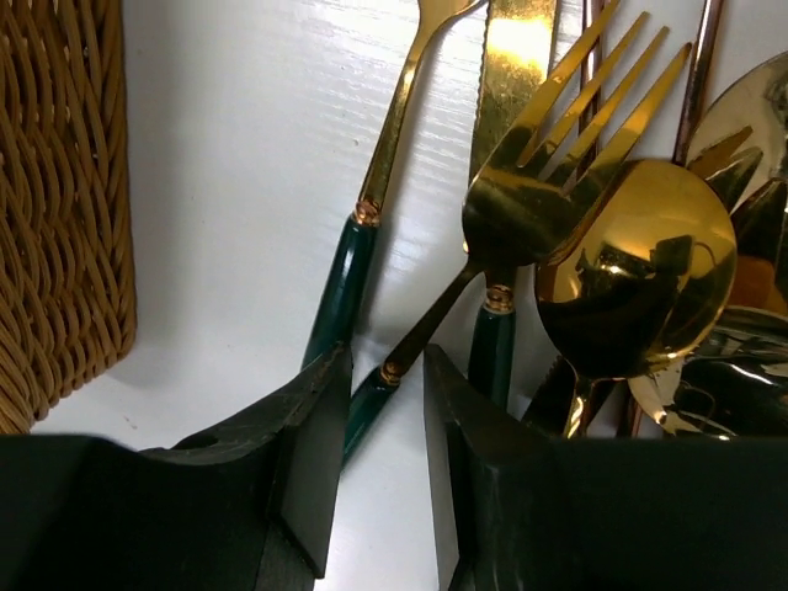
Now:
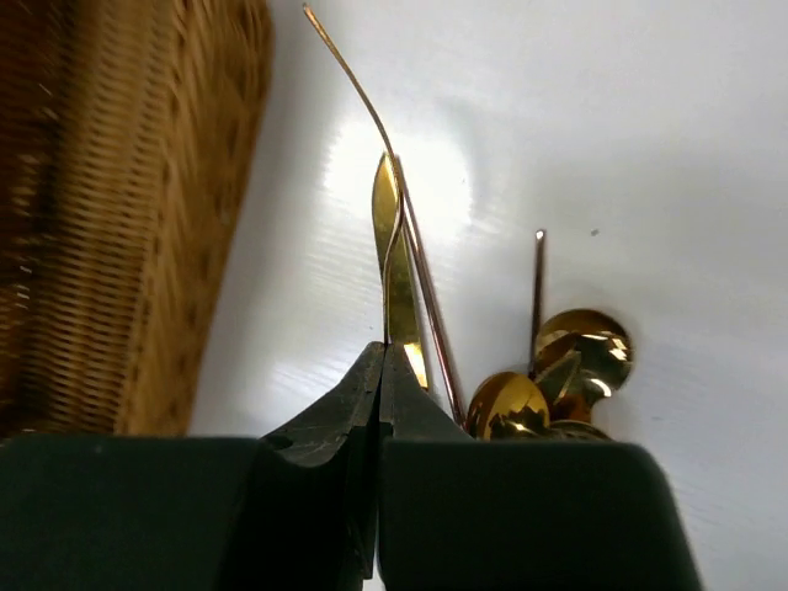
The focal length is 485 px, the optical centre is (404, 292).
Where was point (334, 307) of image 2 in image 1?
[291, 109]
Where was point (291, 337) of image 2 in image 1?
[235, 171]
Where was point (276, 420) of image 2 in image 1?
[237, 302]
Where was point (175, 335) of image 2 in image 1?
[11, 161]
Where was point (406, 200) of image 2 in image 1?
out of view
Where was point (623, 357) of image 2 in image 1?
out of view
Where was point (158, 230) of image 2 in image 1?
out of view
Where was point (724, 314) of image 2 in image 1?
out of view
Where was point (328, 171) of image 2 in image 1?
out of view
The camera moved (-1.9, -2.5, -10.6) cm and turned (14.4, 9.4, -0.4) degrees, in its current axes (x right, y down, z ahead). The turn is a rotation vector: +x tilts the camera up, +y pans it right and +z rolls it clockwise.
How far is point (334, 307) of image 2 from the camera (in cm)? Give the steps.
Match in image 1: (291, 109)
Lens distortion: small
With the camera's turn undone = (291, 109) rotated by (-14.4, -9.4, 0.4) degrees = (213, 232)
Parallax in x = 213 − 334 = -121 px
Pixels from centre = 213 − 404 = -191 px
Depth = (focal length × move right − pixels from centre × move ahead) / parallax = (485 × (-1.9) − (-191) × (-10.6)) / (-121) = (-921.5 − 2024.6) / (-121) = -2946.1 / (-121) = 24.3 cm
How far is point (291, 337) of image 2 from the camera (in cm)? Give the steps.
Match in image 1: (235, 171)
Lens distortion: small
With the camera's turn undone = (235, 171) rotated by (-14.4, -9.4, 0.4) degrees = (147, 290)
Parallax in x = 147 − 291 = -144 px
Pixels from centre = 147 − 404 = -257 px
Depth = (focal length × move right − pixels from centre × move ahead) / parallax = (485 × (-1.9) − (-257) × (-10.6)) / (-144) = (-921.5 − 2724.2) / (-144) = -3645.7 / (-144) = 25.3 cm
